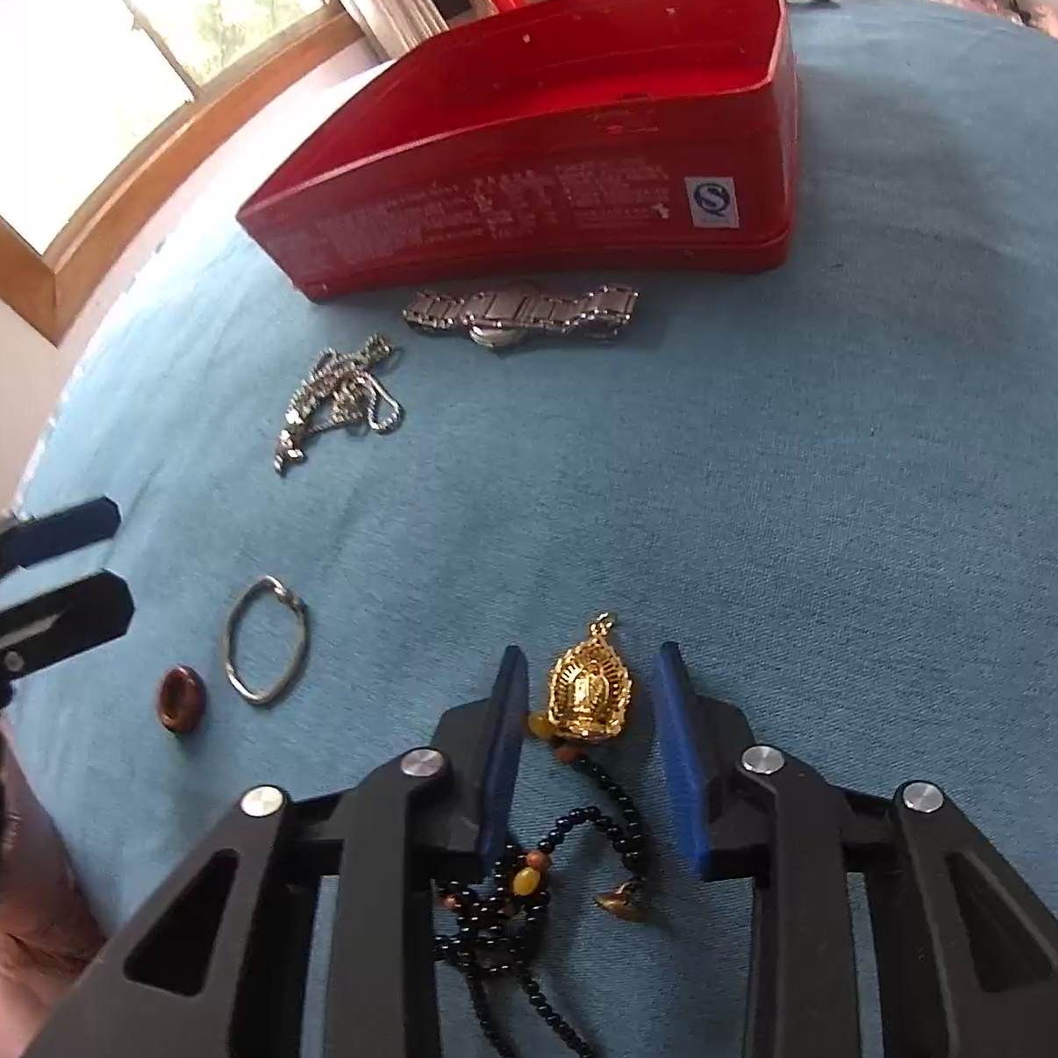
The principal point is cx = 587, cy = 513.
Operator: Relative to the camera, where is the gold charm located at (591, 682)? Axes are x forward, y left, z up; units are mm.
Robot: (123, -1, -37)
